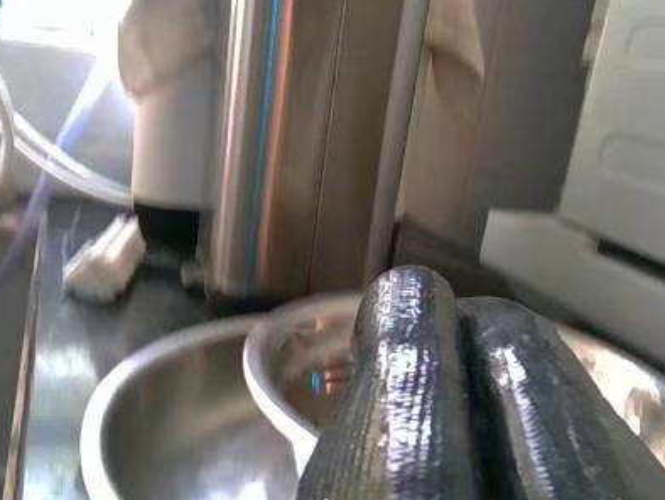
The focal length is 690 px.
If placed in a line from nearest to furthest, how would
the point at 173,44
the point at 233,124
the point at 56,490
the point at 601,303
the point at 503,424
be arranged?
the point at 503,424 → the point at 56,490 → the point at 233,124 → the point at 173,44 → the point at 601,303

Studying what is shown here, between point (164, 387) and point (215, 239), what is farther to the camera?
point (215, 239)

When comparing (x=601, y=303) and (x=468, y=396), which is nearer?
(x=468, y=396)

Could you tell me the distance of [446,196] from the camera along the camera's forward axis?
29.20 inches

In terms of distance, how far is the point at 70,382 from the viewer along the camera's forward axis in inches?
11.21

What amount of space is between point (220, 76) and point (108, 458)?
11.01 inches

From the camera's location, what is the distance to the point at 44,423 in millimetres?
252

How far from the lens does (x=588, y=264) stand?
21.32 inches

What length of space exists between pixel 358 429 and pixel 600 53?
0.554 metres

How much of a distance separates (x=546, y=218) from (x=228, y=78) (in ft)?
1.115

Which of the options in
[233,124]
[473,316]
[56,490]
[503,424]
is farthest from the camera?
[233,124]

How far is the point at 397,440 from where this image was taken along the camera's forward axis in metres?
0.059

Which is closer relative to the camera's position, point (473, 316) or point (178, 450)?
point (473, 316)

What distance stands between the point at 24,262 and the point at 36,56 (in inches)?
6.53

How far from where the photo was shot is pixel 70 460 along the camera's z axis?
23.1 centimetres

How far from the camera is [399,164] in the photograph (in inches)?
16.06

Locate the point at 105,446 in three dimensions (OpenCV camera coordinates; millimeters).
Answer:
(-65, 57, 190)

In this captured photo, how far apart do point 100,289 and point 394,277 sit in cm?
32.3

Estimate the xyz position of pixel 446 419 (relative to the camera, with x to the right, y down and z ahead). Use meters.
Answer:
(0.011, 0.016, 0.062)

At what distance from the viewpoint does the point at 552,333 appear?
3.13 inches

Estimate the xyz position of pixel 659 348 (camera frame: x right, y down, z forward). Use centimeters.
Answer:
(23.2, 7.0, 46.6)

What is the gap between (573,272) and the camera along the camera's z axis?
558mm
